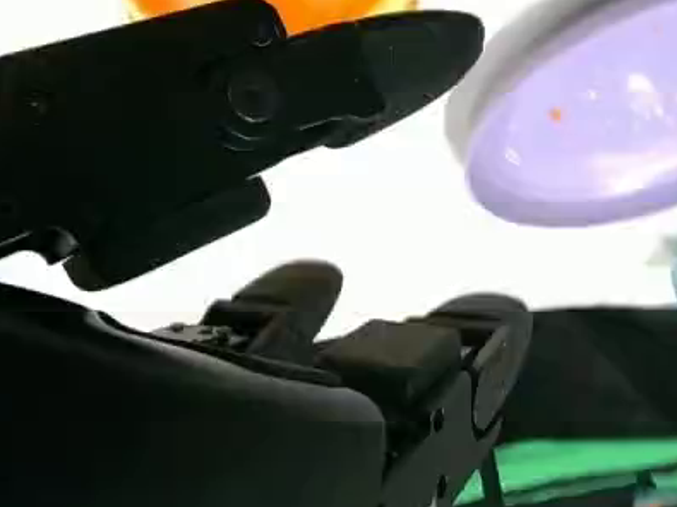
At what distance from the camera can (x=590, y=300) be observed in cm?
62.6

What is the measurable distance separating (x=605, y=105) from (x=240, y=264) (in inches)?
10.01

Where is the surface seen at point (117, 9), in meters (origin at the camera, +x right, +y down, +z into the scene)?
(-0.081, -0.091, 0.257)

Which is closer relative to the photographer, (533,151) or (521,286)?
(533,151)

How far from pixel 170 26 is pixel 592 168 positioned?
364 mm

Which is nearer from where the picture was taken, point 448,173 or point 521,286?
point 448,173

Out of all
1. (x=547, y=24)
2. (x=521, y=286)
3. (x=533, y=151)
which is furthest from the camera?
(x=521, y=286)

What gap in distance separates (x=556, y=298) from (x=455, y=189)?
0.252 metres

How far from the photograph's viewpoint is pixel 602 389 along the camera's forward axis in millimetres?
869

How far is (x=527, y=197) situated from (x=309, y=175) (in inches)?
5.19

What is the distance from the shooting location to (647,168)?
0.401 meters

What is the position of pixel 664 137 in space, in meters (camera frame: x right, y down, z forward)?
(0.191, -0.068, 0.380)

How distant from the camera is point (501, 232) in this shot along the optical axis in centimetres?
47.2

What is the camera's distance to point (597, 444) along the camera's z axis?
85.4 cm

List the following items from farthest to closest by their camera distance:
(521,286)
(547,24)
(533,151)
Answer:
1. (521,286)
2. (533,151)
3. (547,24)

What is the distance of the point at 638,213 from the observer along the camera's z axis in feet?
1.369

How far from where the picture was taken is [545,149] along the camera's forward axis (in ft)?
1.225

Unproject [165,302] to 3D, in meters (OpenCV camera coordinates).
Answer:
(-0.126, 0.036, 0.505)

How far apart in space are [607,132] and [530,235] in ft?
0.416

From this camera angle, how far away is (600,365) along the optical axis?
878 millimetres

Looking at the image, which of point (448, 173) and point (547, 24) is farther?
point (448, 173)

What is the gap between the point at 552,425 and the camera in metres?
0.847

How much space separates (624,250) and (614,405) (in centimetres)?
41.2
